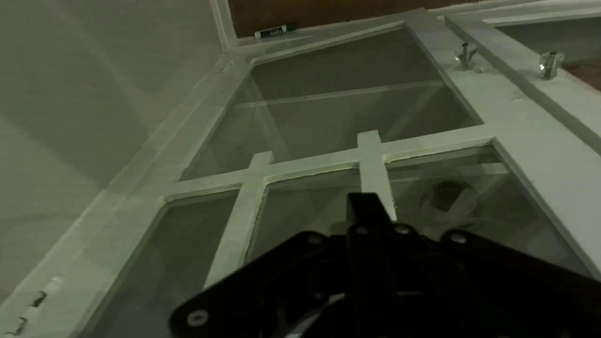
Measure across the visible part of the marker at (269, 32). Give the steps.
Actual size ~ 12.7 cm
Opposite edges: (254, 36), (297, 25)
Size in pixels = sqrt((297 - 254)**2 + (36 - 25)**2) = 44 px
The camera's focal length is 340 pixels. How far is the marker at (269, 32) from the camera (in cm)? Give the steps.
Distance from the camera = focal length * actual size / size in pixels = 340 * 12.7 / 44 = 98.1 cm
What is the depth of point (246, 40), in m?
1.00
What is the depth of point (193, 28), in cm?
74.5
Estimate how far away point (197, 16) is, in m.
0.78
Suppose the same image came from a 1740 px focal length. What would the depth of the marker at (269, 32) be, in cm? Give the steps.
Distance from the camera = focal length * actual size / size in pixels = 1740 * 12.7 / 44 = 502.2 cm
